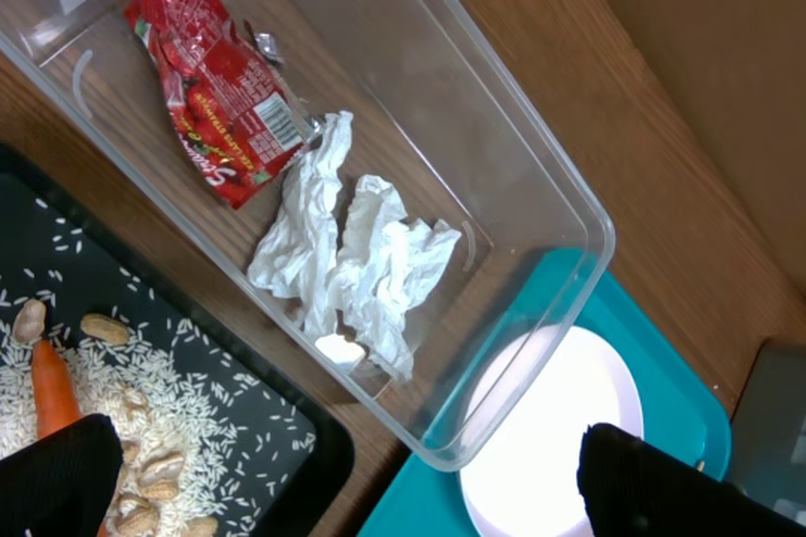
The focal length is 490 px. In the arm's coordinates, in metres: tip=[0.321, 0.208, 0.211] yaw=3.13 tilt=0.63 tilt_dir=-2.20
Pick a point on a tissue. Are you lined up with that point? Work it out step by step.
Tissue: at (294, 260)
Spot straight below the gripper: (208, 338)
Error right in the image ≈ 0.047 m
Error up in the image ≈ 0.049 m
Image right, in the arm's axes = (cos(yaw), sin(yaw)) = (cos(3.13), sin(3.13)) = (-1.000, 0.012)
Image up, in the arm's axes = (-sin(yaw), cos(yaw)) = (-0.012, -1.000)
Move = error right * image right + error up * image up = 0.047 * (-1.000, 0.012) + 0.049 * (-0.012, -1.000) = (-0.048, -0.048) m
New position = tip + move = (0.321, 0.208) + (-0.048, -0.048) = (0.273, 0.160) m
Length of the move = sqrt((-0.048)^2 + (-0.048)^2) = 0.068 m
Lined up (within 0.02 m)? 0.068 >= 0.02, so no
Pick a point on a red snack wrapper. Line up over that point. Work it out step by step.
Red snack wrapper: at (241, 133)
Spot straight below the gripper: (208, 338)
Error right in the image ≈ 0.012 m
Error up in the image ≈ 0.120 m
Image right, in the arm's axes = (cos(yaw), sin(yaw)) = (cos(3.13), sin(3.13)) = (-1.000, 0.012)
Image up, in the arm's axes = (-sin(yaw), cos(yaw)) = (-0.012, -1.000)
Move = error right * image right + error up * image up = 0.012 * (-1.000, 0.012) + 0.120 * (-0.012, -1.000) = (-0.013, -0.120) m
New position = tip + move = (0.321, 0.208) + (-0.013, -0.120) = (0.308, 0.088) m
Length of the move = sqrt((-0.013)^2 + (-0.120)^2) = 0.121 m
Lined up before moving (within 0.02 m)? 0.121 >= 0.02, so no
